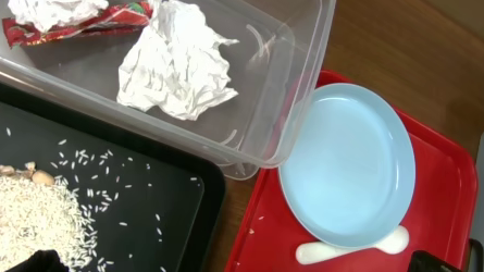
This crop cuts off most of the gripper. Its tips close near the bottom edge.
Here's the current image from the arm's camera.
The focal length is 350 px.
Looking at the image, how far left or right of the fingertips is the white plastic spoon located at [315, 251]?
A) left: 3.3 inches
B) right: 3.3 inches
B)
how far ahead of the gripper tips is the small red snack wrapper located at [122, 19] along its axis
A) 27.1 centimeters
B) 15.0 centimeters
A)
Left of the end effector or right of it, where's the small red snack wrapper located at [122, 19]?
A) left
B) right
A)
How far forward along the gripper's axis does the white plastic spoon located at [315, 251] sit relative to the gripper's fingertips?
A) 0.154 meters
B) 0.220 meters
B)
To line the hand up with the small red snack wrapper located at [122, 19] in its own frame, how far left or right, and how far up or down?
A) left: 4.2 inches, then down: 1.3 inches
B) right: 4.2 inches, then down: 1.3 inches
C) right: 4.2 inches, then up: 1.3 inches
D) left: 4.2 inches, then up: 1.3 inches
D)
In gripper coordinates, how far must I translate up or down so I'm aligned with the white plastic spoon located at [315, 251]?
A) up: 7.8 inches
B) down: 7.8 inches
B)
